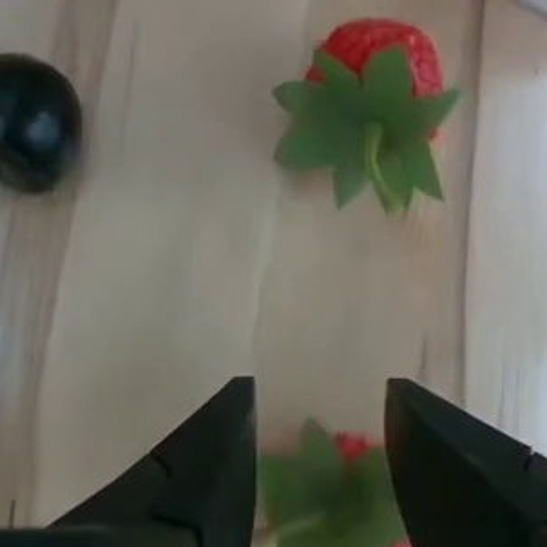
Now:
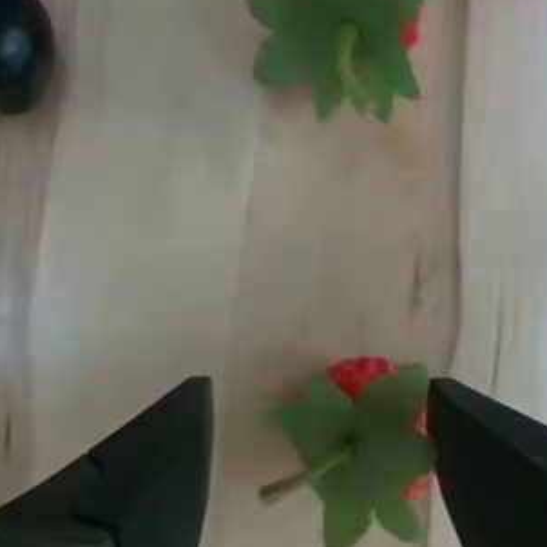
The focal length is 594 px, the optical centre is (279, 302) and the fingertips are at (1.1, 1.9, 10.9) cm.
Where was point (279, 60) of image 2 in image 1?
[301, 146]
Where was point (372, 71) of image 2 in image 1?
[395, 166]
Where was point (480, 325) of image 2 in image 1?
[482, 408]
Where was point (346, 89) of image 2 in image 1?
[372, 185]
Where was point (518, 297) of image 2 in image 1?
[519, 382]
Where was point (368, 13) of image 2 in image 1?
[395, 113]
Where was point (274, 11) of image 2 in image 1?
[299, 102]
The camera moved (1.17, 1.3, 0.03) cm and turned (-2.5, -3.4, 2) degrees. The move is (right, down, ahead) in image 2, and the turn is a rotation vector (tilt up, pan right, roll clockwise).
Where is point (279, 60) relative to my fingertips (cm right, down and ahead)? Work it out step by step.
Same point in image 1: (301, 146)
Lens distortion: small
Without the rotation = (301, 146) rotated by (2.5, 3.4, -2) degrees = (331, 116)
Disparity in y = 116 - 60 = 56 px
Pixels from centre = 116 - 302 = -186 px
Depth = (focal length * move down - pixels from centre * move ahead) / disparity = (594 * 1.3 - (-186) * 0.03) / 56 = (772.2 - (-5.58)) / 56 = 777.78 / 56 = 13.9 cm
Right of the camera = (x - centre x) * depth / focal length = (279 - 279) * 13.9 / 594 = 0.0 cm
Down from the camera = (y - centre y) * depth / focal length = (60 - 302) * 13.9 / 594 = -5.7 cm
From the fingertips = (right, down, depth) - fingertips = (0.0, -5.7, 13.9) - (1.1, 1.9, 10.9) = (-1.1, -7.6, 3.0) cm
If I closed now, would that point be between the fingertips? no
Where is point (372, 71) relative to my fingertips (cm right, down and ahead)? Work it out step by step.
Same point in image 1: (395, 166)
Lens distortion: small
Without the rotation = (395, 166) rotated by (2.5, 3.4, -2) degrees = (428, 132)
Disparity in y = 132 - 71 = 61 px
Pixels from centre = 132 - 302 = -170 px
Depth = (focal length * move down - pixels from centre * move ahead) / disparity = (594 * 1.3 - (-170) * 0.03) / 61 = (772.2 - (-5.1)) / 61 = 777.3 / 61 = 12.7 cm
Right of the camera = (x - centre x) * depth / focal length = (372 - 279) * 12.7 / 594 = 2.0 cm
Down from the camera = (y - centre y) * depth / focal length = (71 - 302) * 12.7 / 594 = -4.9 cm
From the fingertips = (right, down, depth) - fingertips = (2.0, -4.9, 12.7) - (1.1, 1.9, 10.9) = (0.9, -6.8, 1.8) cm
If I closed now, would that point be between the fingertips? no
